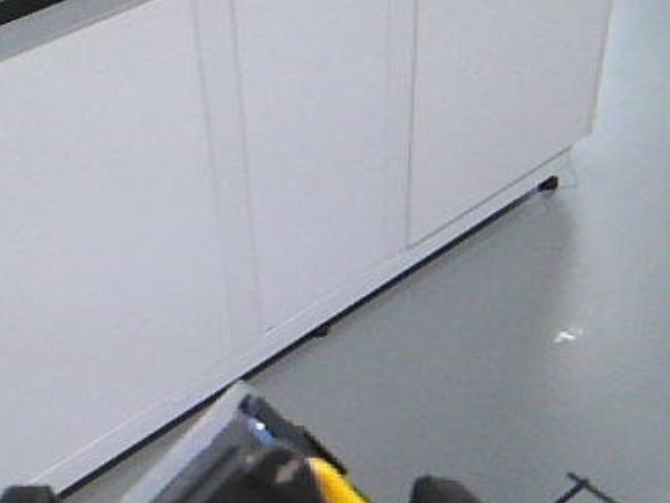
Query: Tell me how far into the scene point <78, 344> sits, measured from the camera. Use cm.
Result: 130.5 cm.
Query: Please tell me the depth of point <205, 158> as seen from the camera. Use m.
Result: 1.324 m.
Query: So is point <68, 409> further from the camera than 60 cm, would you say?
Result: Yes.
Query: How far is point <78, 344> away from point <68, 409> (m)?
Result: 0.109 m.
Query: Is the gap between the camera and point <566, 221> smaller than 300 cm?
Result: Yes.
